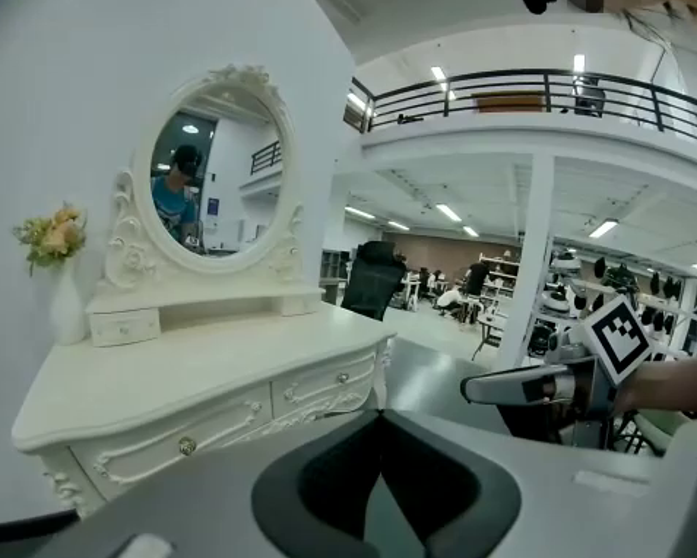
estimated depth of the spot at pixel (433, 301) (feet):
17.2
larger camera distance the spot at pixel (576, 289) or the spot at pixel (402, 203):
spot at pixel (402, 203)
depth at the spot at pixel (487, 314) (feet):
9.7
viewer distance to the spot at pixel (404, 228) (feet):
16.6
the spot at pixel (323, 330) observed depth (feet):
2.2
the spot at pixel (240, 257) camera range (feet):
2.4
